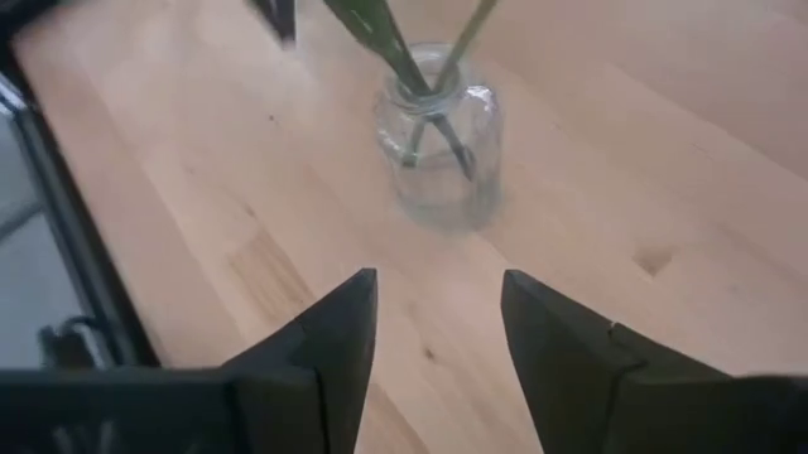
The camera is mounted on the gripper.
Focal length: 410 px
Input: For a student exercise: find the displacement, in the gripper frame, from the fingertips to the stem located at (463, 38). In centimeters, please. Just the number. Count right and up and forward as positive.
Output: 3.3, 7.9, 22.1
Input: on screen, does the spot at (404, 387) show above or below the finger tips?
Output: below
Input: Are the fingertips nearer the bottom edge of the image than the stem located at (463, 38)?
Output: yes
